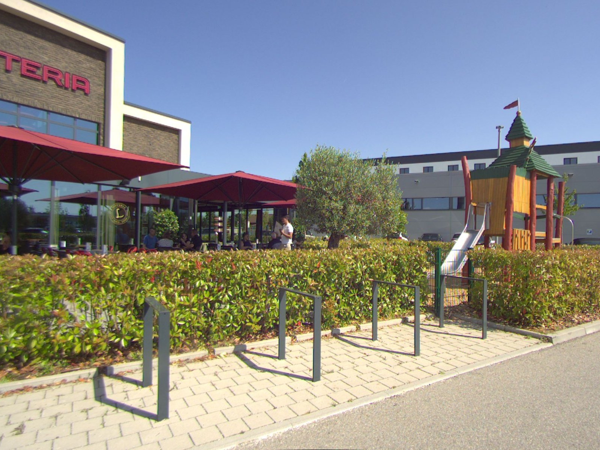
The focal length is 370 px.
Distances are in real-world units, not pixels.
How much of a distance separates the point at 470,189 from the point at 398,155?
184 feet

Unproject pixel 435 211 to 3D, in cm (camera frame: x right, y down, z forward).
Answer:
(1246, -117, 3304)

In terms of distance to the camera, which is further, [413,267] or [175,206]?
[175,206]

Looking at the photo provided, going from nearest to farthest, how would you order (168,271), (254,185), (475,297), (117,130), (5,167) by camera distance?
(168,271)
(475,297)
(5,167)
(254,185)
(117,130)

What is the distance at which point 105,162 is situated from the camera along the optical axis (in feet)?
28.2

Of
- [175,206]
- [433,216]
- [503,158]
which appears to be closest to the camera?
[503,158]

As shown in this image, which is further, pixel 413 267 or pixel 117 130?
pixel 117 130

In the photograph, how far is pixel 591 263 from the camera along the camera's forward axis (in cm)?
609

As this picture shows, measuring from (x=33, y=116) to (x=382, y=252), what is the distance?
15.3m

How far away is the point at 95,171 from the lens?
9.51m

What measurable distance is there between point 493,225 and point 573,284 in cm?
443

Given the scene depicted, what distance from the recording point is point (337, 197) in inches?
247

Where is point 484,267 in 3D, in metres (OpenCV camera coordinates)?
(3.12, 0.69, 6.04)

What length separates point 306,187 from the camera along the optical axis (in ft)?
20.9

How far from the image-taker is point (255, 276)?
15.4 feet

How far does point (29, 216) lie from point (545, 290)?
21964mm

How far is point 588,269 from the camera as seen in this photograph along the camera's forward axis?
19.4 feet

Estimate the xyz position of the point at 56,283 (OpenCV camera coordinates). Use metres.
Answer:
(-2.32, 0.54, 3.68)

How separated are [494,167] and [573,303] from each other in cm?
526

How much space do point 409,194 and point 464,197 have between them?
946 inches

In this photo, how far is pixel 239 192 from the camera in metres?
14.3

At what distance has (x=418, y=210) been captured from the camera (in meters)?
33.8

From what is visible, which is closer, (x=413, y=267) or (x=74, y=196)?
(x=413, y=267)
